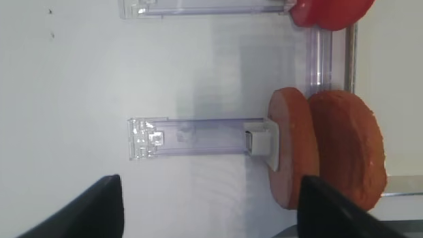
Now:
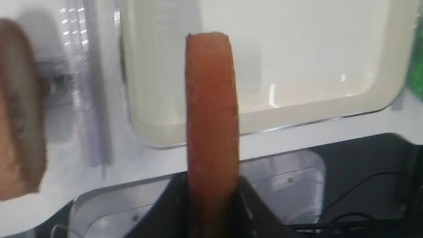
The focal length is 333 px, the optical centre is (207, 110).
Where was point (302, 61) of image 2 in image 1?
out of view
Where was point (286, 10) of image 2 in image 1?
out of view
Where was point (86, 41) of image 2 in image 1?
hidden
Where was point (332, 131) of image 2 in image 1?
out of view
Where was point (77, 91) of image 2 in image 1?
hidden
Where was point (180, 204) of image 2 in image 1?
on the gripper
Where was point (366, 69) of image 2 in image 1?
out of view
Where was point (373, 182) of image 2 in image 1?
out of view
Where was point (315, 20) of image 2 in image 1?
out of view
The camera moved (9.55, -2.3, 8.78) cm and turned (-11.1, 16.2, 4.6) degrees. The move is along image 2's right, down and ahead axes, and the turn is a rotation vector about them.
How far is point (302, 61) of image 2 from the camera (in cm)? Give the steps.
Same point in image 1: out of view, so can't triangulate
Depth by eye ≈ 29.2 cm
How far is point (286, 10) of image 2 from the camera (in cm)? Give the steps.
Same point in image 1: out of view, so can't triangulate
Depth by eye ≈ 27.2 cm
